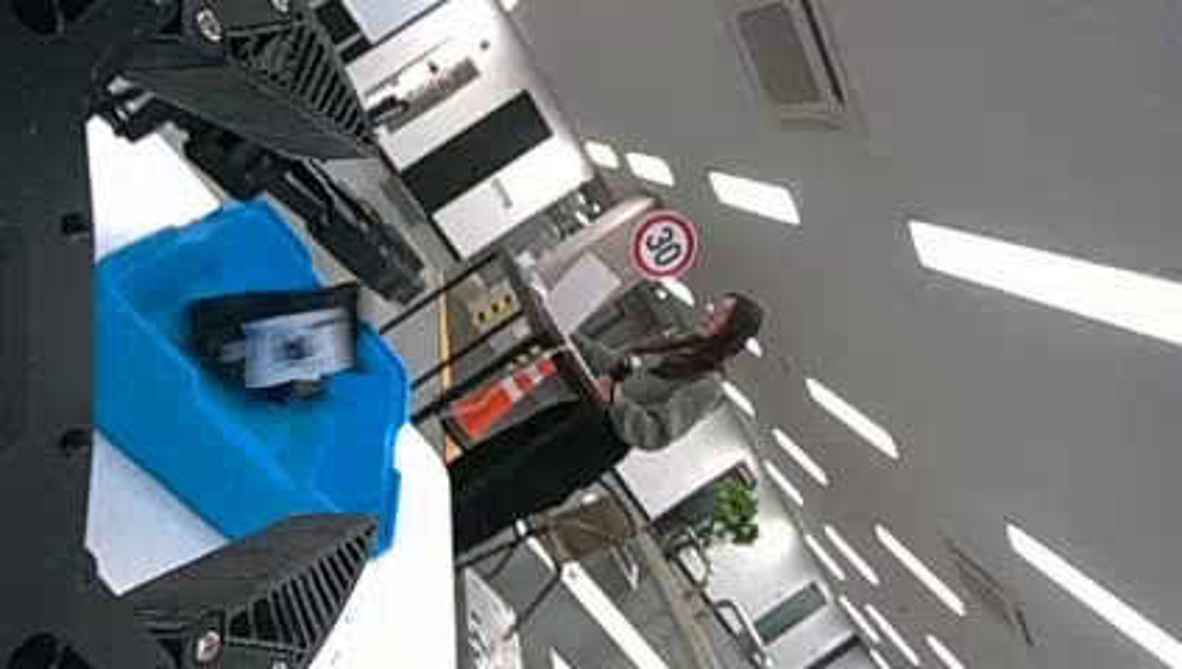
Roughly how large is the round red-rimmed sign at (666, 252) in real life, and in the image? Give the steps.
Real size ≈ 43.6 cm
Opposite edges: (666, 210), (666, 277)
Size in the image = 277 - 210 = 67 px
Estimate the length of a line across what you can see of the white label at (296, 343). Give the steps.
Real size ≈ 5.6 cm
Opposite edges: (292, 317), (302, 380)
Size in the image = √((302 - 292)² + (380 - 317)²) = 64 px
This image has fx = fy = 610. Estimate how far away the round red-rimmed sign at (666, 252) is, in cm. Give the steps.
Distance from the camera = focal length × real size / size in the image = 610 × 43.6 / 67 = 397.0 cm
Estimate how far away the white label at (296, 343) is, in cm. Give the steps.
Distance from the camera = focal length × real size / size in the image = 610 × 5.6 / 64 = 53.4 cm
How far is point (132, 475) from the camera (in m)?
0.344
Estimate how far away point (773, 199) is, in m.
4.140
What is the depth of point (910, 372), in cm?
390.9
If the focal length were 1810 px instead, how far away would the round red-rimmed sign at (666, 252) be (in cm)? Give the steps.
Distance from the camera = focal length × real size / size in the image = 1810 × 43.6 / 67 = 1177.9 cm
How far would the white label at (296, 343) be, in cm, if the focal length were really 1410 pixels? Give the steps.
Distance from the camera = focal length × real size / size in the image = 1410 × 5.6 / 64 = 123.4 cm
